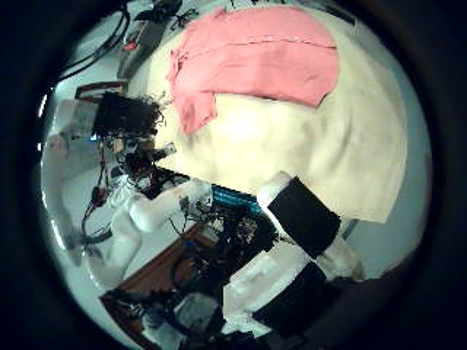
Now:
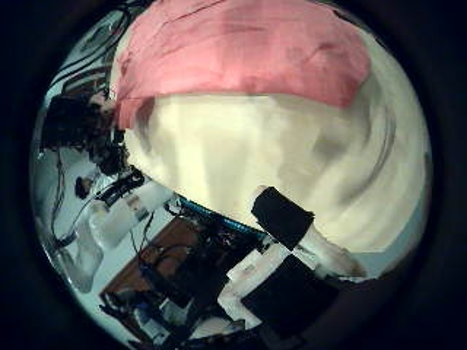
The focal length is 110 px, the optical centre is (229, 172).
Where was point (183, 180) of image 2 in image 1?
[226, 172]
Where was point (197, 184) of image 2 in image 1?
[238, 174]
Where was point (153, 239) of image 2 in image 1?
[166, 250]
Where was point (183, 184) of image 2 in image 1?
[225, 176]
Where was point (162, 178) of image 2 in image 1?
[205, 175]
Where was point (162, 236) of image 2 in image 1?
[175, 247]
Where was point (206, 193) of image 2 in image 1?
[244, 179]
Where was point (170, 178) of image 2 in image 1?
[213, 173]
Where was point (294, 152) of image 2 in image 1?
[296, 146]
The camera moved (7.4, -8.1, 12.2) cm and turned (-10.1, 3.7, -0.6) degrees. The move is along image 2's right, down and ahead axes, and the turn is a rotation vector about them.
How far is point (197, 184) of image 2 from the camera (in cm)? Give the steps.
Same point in image 1: (238, 174)
Lens distortion: small
Without the rotation = (238, 174) rotated by (10.1, -3.7, 0.6) degrees = (231, 155)
Shift in x = 231 − 197 = 34 px
Pixels from centre = 231 − 229 = 2 px
Depth = (focal length × move right − pixels from centre × move ahead) / shift = (110 × 7.4 − 2 × 12.2) / 34 = (814 − 24.4) / 34 = 789.6 / 34 = 23.2 cm
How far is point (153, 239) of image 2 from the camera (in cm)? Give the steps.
Same point in image 1: (166, 250)
Lens distortion: too large to triangulate
Estimated depth ≈ 118.1 cm
